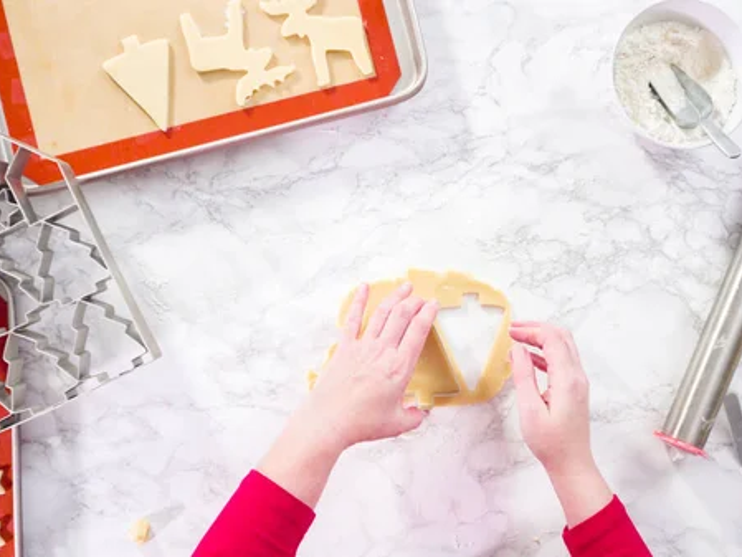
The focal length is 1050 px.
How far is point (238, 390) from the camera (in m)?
1.200
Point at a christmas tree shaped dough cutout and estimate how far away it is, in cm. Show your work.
Pixel: (144, 76)
Endpoints: (129, 37), (166, 129)
Size in pixels = √((166 − 129)² + (129 − 37)²) = 99 px
True size ≈ 10.9 cm
Depth = focal length × true size / size in pixels = 1050 × 10.9 / 99 = 115.6 cm
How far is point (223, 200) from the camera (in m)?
1.202
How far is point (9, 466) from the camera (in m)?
1.167
